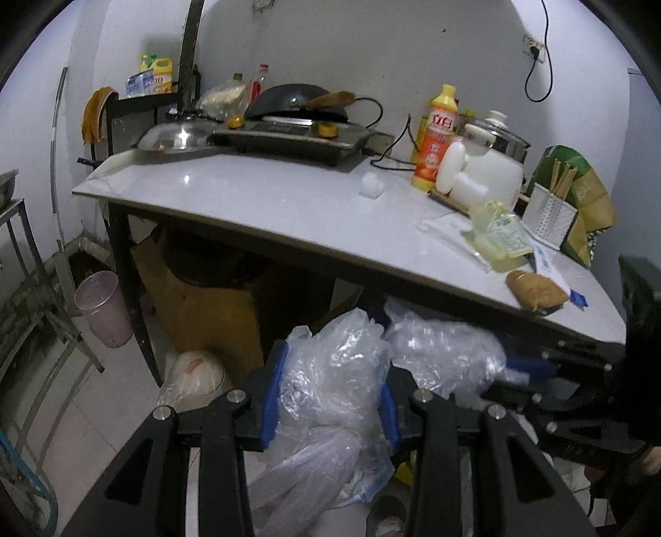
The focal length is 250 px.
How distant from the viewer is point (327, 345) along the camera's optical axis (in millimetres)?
112

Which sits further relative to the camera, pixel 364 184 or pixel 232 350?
pixel 232 350

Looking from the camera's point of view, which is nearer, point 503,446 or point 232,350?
point 503,446

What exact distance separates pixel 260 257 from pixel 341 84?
66.7 cm

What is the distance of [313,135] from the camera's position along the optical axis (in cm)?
43.5

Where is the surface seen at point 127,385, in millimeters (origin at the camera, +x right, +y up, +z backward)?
(-761, -395, -689)

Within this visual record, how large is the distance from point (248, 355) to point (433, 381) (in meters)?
0.629

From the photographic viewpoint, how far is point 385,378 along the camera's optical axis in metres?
0.099

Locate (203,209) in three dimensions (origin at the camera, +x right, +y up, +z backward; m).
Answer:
(-0.150, 0.088, -0.275)

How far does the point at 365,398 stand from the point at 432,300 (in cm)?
17.0

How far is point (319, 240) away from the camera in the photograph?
0.250m

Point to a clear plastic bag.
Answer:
[330,371]

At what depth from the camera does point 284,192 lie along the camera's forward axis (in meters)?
0.344

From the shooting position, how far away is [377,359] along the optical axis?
0.106 meters

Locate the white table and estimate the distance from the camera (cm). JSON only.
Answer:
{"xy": [288, 206], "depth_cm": 30.5}

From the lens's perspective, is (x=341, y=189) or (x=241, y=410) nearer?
(x=241, y=410)

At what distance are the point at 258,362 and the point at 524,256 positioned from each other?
0.705 metres

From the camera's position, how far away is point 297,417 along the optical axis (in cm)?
9.7

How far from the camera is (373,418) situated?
0.318 ft
